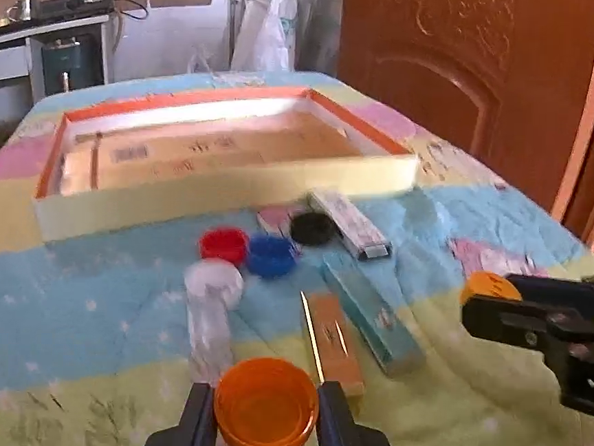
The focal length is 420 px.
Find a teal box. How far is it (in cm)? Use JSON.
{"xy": [372, 318], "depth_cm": 20.7}
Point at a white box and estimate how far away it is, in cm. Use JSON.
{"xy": [350, 224], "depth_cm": 27.5}
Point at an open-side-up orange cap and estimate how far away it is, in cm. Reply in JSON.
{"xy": [266, 418], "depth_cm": 11.1}
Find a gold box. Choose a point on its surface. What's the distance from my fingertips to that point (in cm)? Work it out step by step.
Where the fingertips would meet: pixel (267, 395), depth ~ 13.1 cm
Gold box: pixel (331, 349), depth ~ 18.3 cm
Ahead = object depth - fingertip depth = 18.3 - 13.1 = 5.2 cm
Right of the fingertips ~ 2.8 cm
Down from the fingertips ~ -0.7 cm
Straight-line distance = sqrt(ahead**2 + right**2 + down**2) = sqrt(5.2**2 + 2.8**2 + (-0.7)**2) = 5.9 cm
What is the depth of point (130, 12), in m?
1.679
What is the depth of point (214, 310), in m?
0.198
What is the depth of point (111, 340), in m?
0.200
